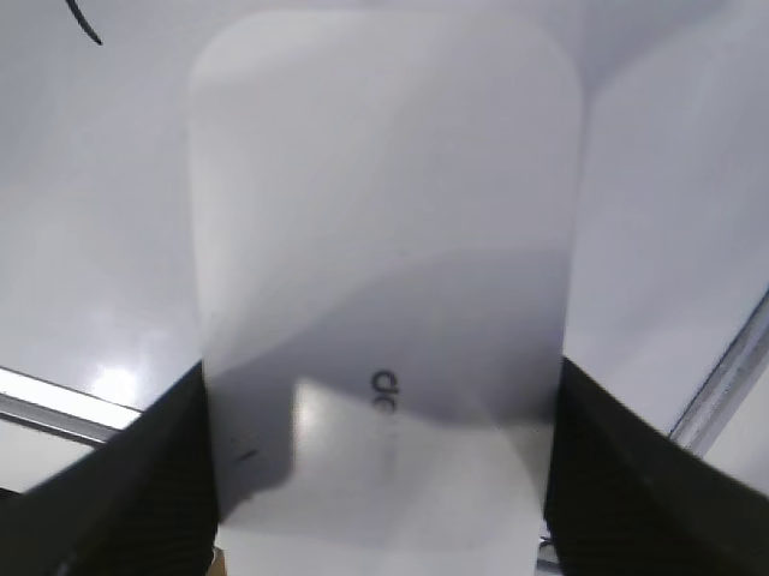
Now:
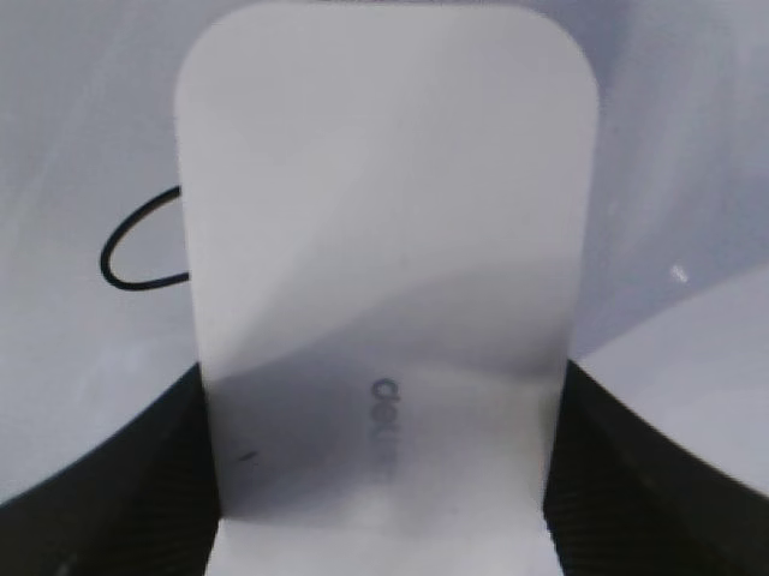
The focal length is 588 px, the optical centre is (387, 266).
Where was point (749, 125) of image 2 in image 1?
out of view
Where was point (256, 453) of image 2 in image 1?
moved
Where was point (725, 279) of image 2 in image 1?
out of view
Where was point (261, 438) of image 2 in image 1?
moved
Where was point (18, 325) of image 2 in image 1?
out of view
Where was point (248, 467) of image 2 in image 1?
moved
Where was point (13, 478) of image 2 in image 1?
out of view
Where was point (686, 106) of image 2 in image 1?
out of view
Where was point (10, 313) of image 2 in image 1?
out of view
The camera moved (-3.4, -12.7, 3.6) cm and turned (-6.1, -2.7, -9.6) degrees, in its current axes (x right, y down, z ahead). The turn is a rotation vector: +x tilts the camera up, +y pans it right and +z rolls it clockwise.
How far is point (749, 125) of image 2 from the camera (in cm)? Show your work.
Match in image 1: out of view, so can't triangulate
Estimated depth ~ 11.8 cm
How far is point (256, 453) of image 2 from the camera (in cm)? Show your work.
Match in image 1: it moved, so can't triangulate
Estimated depth ~ 10.2 cm
